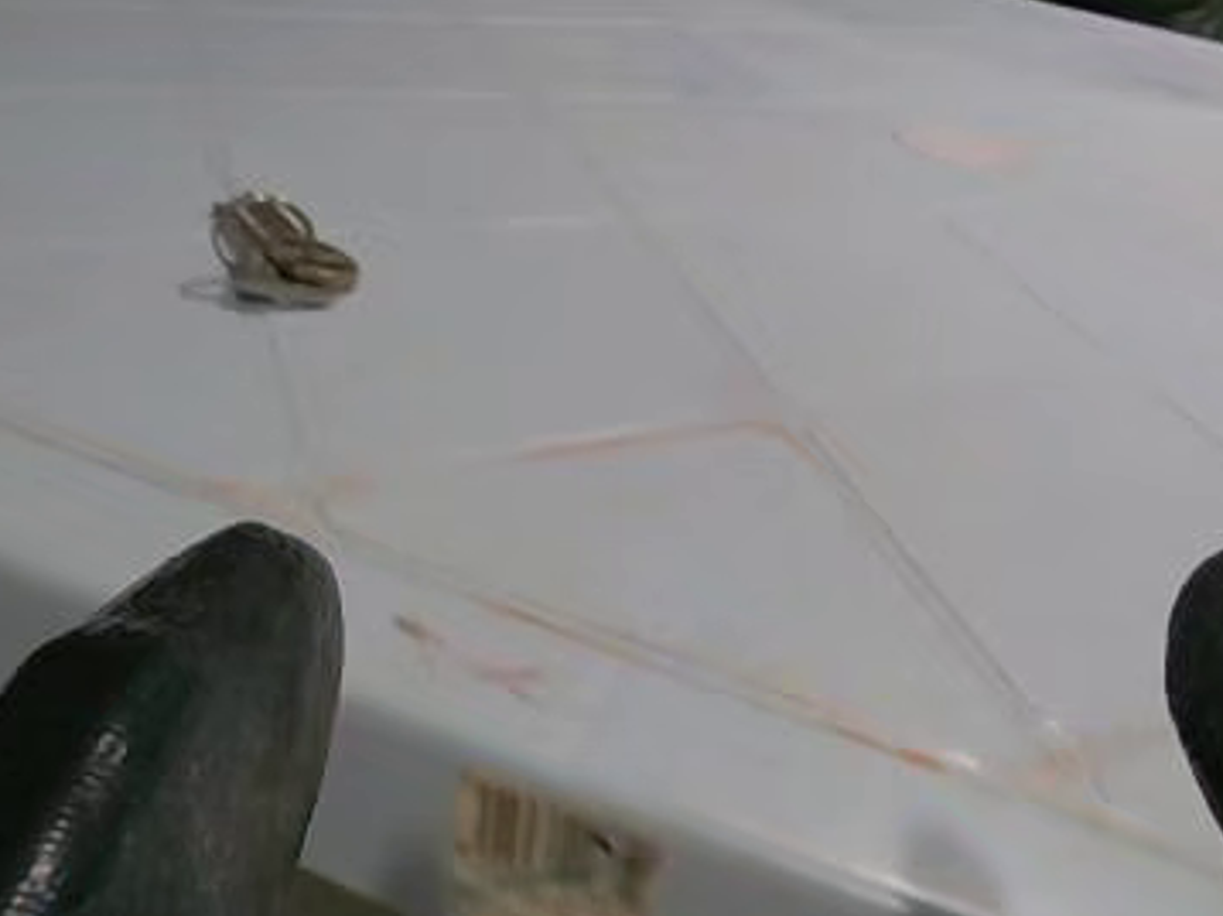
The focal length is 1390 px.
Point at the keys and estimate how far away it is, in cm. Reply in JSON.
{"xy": [281, 244], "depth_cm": 31.8}
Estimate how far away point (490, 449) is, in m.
0.272
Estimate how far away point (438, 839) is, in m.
0.203
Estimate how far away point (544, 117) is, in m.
0.461
